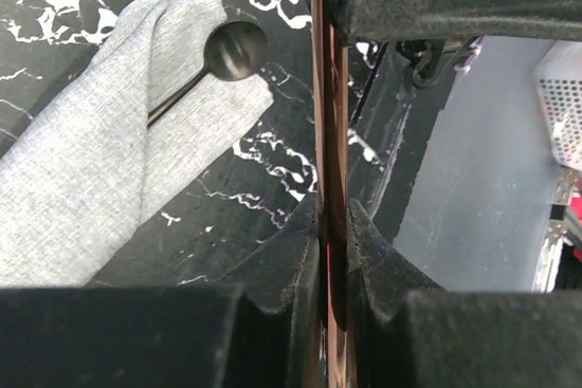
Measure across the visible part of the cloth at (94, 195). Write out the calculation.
True size ≈ 9.3 cm
Edge pixels: (30, 127), (131, 235)
Size in the image = √((131 - 30)² + (235 - 127)²) = 148 px
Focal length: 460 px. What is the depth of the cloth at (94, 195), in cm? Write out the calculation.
Distance = focal length × true size / size in the image = 460 × 9.3 / 148 = 28.9 cm
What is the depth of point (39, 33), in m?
0.30
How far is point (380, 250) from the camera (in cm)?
9.7
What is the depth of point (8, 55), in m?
0.29
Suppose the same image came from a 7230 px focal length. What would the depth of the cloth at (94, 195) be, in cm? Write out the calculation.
Distance = focal length × true size / size in the image = 7230 × 9.3 / 148 = 454.3 cm
